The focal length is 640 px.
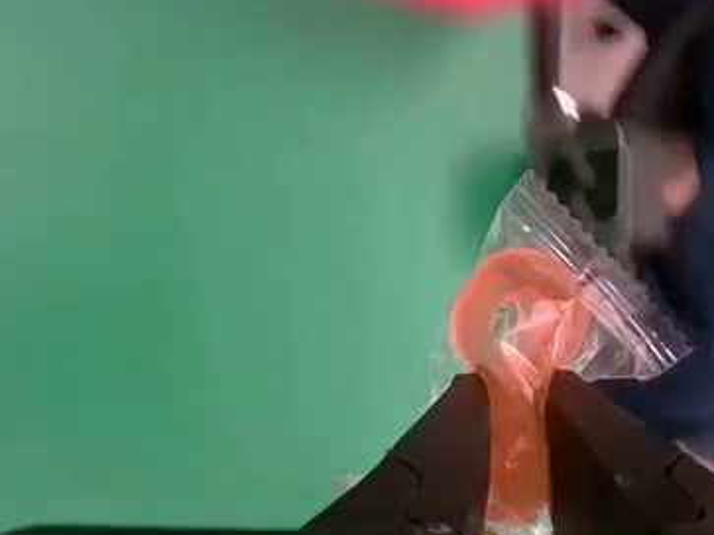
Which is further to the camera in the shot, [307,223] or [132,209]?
[307,223]

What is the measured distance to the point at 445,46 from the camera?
26.1 centimetres

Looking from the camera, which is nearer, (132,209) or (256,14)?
(132,209)

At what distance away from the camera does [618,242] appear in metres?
0.24

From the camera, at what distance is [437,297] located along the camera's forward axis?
25.4 cm

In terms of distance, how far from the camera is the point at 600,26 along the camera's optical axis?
0.28 m

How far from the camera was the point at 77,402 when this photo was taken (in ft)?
0.63

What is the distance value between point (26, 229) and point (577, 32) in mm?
230

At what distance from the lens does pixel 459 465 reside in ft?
0.23

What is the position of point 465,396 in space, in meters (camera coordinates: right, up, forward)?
(0.016, -0.019, 0.092)

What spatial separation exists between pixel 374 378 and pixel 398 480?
17.3 cm

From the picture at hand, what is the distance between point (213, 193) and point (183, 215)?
0.039ft

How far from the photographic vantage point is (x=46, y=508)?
187 mm

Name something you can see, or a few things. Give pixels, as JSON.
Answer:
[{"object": "clear-wrapped orange ring candy", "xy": [528, 323]}]

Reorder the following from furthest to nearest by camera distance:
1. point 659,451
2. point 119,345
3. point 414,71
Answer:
point 414,71, point 119,345, point 659,451

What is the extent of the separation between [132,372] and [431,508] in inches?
6.24

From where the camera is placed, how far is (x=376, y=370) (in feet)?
0.79

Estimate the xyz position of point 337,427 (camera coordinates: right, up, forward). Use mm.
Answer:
(-7, -58, 231)
